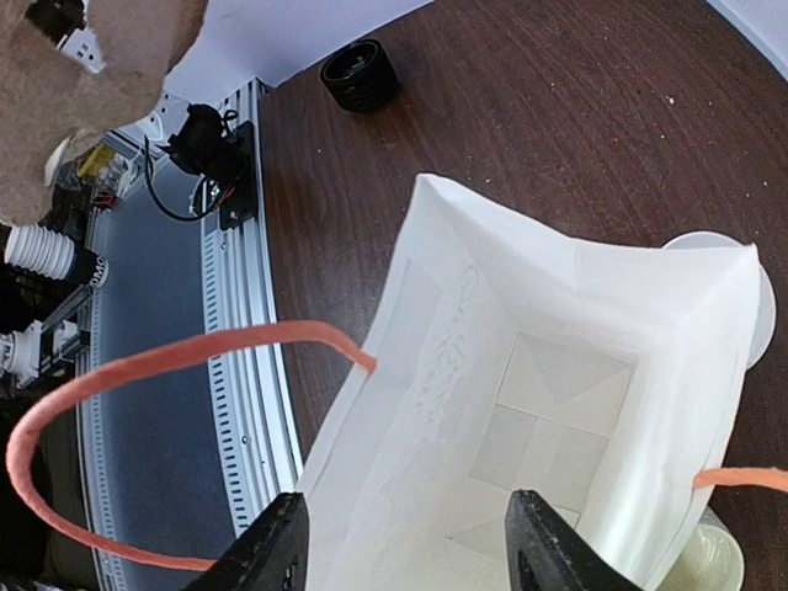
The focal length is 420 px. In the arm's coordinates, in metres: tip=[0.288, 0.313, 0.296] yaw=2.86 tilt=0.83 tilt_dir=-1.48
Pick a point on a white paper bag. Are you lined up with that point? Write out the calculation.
White paper bag: pixel (562, 366)
Where the gripper would land if lowered straight down: (526, 451)
Offset right in the picture ≈ 0.038 m
Offset up in the picture ≈ 0.073 m
Picture right, in the arm's axes = (cos(yaw), sin(yaw)) = (cos(2.86), sin(2.86)) = (-0.961, 0.278)
Picture up, in the arm's axes = (-sin(yaw), cos(yaw)) = (-0.278, -0.961)
Move = offset right · picture right + offset up · picture up = 0.038 · (-0.961, 0.278) + 0.073 · (-0.278, -0.961) = (-0.057, -0.060) m
Goal = tip + move = (0.288, 0.313) + (-0.057, -0.060) = (0.231, 0.253) m
Length of the move = √((-0.057)² + (-0.060)²) = 0.083 m
Lined up (within 0.02 m)? 0.083 ≥ 0.02, so no
